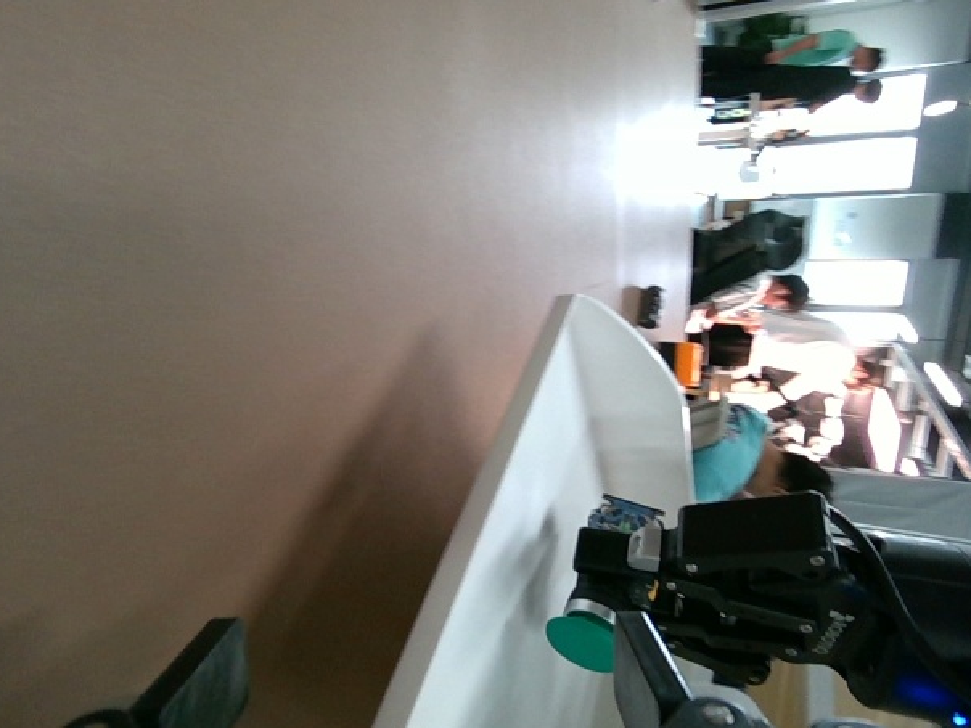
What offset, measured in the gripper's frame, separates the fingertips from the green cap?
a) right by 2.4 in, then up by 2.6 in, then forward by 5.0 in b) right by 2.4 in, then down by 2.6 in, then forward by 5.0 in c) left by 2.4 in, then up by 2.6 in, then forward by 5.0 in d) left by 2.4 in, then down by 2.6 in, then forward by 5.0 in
b
